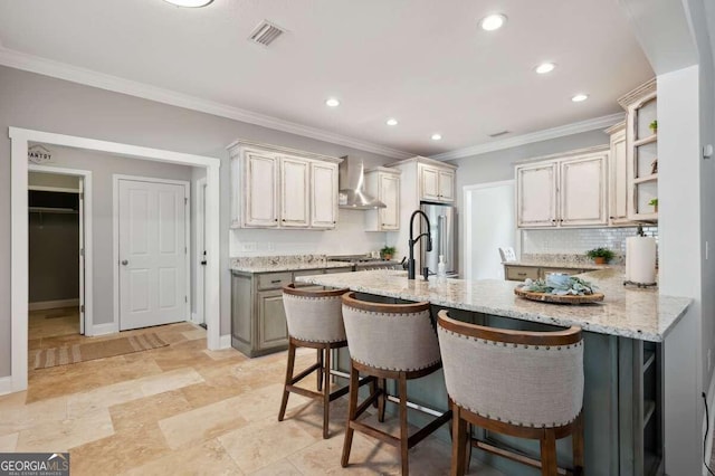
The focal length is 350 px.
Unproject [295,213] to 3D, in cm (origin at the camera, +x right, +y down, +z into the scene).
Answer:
(-76, -30, 432)

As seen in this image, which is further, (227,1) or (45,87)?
(45,87)

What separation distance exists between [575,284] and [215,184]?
11.9 feet

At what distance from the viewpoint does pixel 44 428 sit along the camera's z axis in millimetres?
2285

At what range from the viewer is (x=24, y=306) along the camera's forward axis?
291 cm

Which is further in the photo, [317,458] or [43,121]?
[43,121]

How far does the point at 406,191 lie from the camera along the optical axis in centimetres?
551

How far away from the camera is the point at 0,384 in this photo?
2.80 meters

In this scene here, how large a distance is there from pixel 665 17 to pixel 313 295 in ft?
7.23

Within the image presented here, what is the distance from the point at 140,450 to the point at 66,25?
113 inches

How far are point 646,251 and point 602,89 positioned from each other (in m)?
2.06

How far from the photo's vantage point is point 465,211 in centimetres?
580

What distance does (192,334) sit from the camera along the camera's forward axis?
4.60 metres

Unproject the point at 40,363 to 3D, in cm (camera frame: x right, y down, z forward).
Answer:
(-313, 124, 347)

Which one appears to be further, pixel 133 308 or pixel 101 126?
pixel 133 308

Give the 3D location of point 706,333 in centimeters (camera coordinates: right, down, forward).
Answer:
(207, 57, 208)

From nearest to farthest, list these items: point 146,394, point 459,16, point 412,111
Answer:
point 459,16 → point 146,394 → point 412,111

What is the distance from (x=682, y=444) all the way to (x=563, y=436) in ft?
3.68

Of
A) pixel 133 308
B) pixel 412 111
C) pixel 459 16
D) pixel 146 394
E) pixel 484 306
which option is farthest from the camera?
pixel 133 308

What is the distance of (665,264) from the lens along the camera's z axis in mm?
1950

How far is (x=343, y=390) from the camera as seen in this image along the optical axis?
7.86ft

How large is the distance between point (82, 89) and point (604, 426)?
14.6 ft

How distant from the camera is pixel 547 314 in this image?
1406 mm
